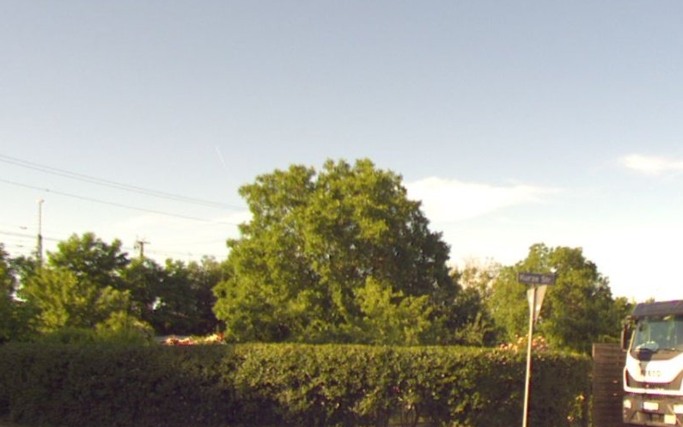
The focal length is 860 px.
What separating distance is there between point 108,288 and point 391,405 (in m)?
67.4

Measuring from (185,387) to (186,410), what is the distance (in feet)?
1.74

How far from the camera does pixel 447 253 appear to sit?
56.0 meters

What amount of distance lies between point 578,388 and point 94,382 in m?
9.67

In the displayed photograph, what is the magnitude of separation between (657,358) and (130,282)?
225 ft

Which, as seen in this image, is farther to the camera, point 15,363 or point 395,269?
point 395,269

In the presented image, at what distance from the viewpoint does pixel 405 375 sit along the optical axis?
52.4 feet

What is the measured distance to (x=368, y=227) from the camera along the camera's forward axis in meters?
52.6

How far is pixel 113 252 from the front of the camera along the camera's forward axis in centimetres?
8105

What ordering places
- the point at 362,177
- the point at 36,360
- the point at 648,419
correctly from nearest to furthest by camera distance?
the point at 648,419, the point at 36,360, the point at 362,177

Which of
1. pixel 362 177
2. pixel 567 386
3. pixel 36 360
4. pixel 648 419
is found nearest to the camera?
pixel 648 419

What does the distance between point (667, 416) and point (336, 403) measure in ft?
20.0

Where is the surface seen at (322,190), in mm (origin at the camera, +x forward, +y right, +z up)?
(56965, -1179, 1425)

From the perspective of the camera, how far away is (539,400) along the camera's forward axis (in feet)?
53.7

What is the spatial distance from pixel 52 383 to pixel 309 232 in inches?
1269

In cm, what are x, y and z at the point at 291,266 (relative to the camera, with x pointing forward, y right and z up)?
(5518, -314, -333)

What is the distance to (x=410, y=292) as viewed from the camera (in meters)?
53.7

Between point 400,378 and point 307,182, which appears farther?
point 307,182

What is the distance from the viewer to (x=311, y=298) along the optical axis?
5107 centimetres

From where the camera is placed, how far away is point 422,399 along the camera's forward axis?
1618 centimetres

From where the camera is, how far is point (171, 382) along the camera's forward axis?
53.9 ft

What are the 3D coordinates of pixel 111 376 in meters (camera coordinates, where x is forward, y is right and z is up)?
(16.90, -4.53, -3.12)

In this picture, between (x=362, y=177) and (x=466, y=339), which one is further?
(x=362, y=177)
